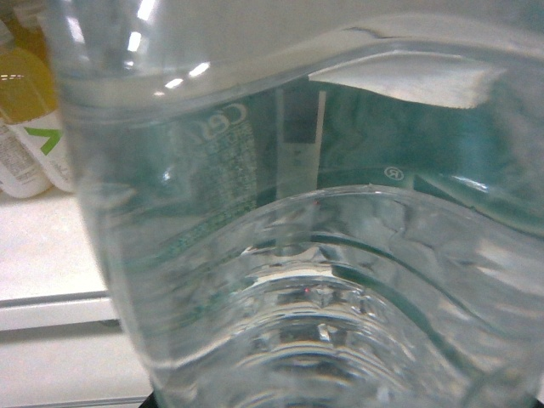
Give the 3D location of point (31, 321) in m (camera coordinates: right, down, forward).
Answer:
(-0.239, 0.107, 0.327)

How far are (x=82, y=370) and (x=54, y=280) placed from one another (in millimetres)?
321

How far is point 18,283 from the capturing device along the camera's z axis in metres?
0.334

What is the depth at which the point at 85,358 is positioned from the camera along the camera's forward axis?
57.5 cm

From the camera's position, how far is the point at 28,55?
282 mm

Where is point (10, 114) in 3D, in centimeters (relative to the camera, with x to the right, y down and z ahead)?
(-26.4, -9.6, 33.2)

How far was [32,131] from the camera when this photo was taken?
342 mm

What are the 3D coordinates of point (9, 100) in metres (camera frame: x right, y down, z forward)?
(-0.257, -0.106, 0.322)

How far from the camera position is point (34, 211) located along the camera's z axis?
41.0cm

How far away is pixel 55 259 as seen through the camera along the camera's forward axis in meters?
0.351

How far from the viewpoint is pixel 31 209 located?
0.413 metres

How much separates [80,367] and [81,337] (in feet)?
0.181

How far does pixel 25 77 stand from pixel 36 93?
0.051ft

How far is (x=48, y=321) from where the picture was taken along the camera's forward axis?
32.6cm

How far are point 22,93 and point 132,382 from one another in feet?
1.446

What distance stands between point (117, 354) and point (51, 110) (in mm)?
419

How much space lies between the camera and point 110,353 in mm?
575
